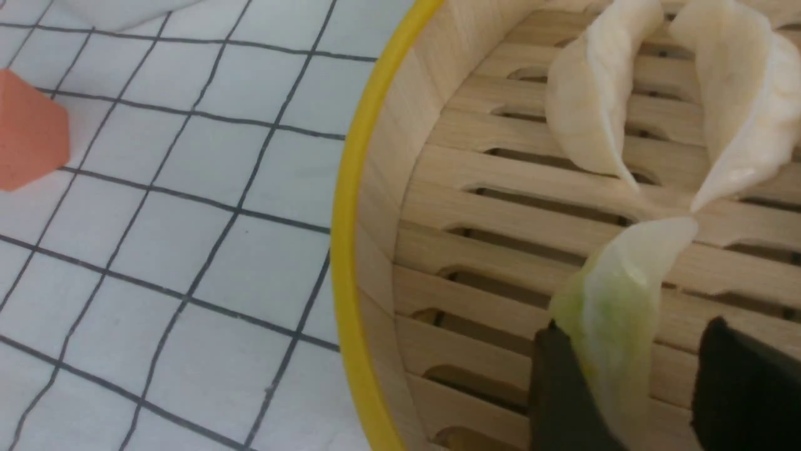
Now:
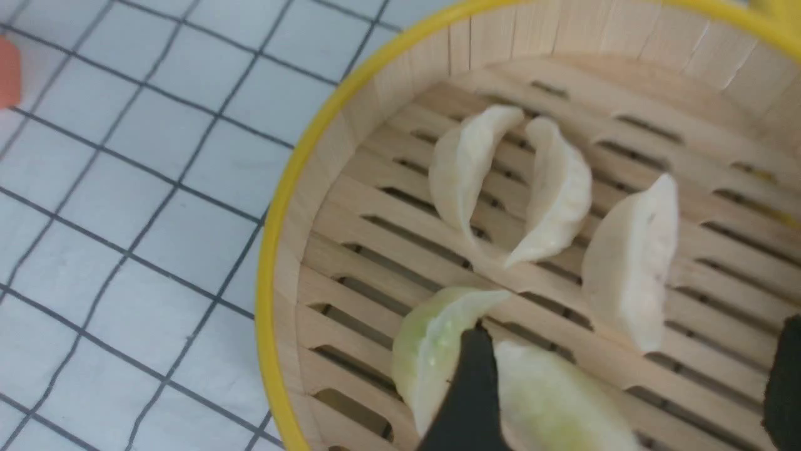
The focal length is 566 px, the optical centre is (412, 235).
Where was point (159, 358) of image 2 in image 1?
[234, 422]
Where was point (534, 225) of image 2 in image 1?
[729, 137]
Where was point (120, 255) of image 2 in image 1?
[178, 302]
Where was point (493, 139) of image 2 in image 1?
[630, 44]
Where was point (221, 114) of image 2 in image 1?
[278, 123]
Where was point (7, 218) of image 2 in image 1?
[56, 283]
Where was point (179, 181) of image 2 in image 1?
[239, 206]
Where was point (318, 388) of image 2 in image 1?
[440, 428]
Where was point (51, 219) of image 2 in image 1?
[102, 275]
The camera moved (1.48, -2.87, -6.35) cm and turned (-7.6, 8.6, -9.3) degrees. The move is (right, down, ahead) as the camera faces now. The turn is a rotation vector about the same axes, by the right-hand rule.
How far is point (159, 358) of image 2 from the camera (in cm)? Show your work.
In image 1: (234, 422)
Lens distortion: small
Corrected for the turn = (234, 422) rotated by (7.6, -8.6, 9.3) degrees = (120, 312)
Disparity in y = 312 - 358 = -46 px
Pixels from centre = 312 - 235 = 77 px
Depth = (focal length × move down - pixels from centre × move ahead) / disparity = (566 × (-2.87) - 77 × (-6.35)) / (-46) = (-1624.42 - (-488.95)) / (-46) = -1135.47 / (-46) = 24.7 cm
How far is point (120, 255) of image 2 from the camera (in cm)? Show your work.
In image 1: (178, 302)
Lens distortion: small
Corrected for the turn = (178, 302) rotated by (7.6, -8.6, 9.3) degrees = (70, 180)
Disparity in y = 180 - 255 = -75 px
Pixels from centre = 180 - 235 = -55 px
Depth = (focal length × move down - pixels from centre × move ahead) / disparity = (566 × (-2.87) - (-55) × (-6.35)) / (-75) = (-1624.42 - 349.25) / (-75) = -1973.67 / (-75) = 26.3 cm
